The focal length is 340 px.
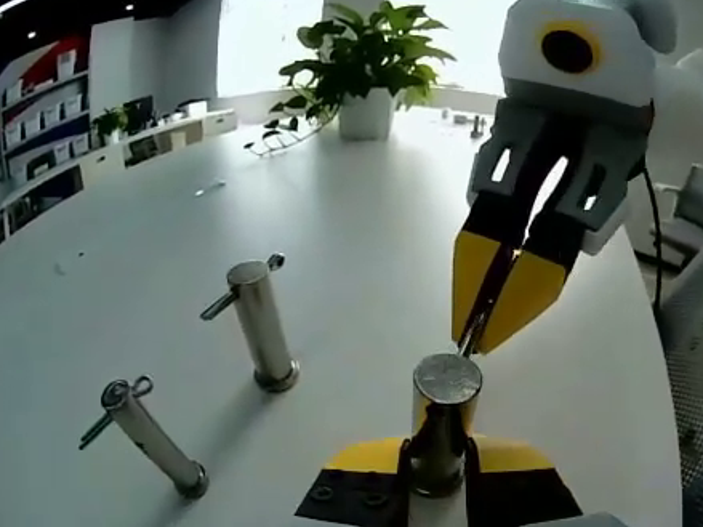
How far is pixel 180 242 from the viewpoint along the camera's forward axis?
13.19 inches

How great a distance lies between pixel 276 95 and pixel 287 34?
64.6cm

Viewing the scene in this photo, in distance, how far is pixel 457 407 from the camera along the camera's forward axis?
8.3cm

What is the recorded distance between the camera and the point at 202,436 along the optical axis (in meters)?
0.14

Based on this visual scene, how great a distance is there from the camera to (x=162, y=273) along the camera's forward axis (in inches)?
11.06

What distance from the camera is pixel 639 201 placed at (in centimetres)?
159.1

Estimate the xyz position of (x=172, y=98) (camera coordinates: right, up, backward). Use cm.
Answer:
(-278.5, 240.5, -410.0)

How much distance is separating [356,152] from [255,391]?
21.70 inches

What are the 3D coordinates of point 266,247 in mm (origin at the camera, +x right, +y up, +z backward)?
(-79, 15, -306)

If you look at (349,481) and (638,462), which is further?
(638,462)

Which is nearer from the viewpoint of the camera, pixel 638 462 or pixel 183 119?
pixel 638 462

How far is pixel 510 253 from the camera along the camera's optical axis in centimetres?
13.7

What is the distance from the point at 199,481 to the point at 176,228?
0.32 metres

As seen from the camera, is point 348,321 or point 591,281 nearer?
point 348,321

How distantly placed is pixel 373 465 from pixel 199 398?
0.12m

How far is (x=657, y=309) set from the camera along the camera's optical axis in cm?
19.5

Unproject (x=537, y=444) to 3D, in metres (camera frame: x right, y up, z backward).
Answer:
(0.082, -0.084, -0.123)

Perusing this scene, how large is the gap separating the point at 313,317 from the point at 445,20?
8.497 feet

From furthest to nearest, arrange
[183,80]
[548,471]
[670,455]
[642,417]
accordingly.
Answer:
[183,80] > [642,417] > [670,455] > [548,471]

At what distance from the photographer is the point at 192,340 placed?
20.3 centimetres

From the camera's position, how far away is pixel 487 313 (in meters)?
0.13

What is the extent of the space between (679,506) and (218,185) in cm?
61.6

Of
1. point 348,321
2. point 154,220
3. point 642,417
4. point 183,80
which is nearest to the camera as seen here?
point 642,417
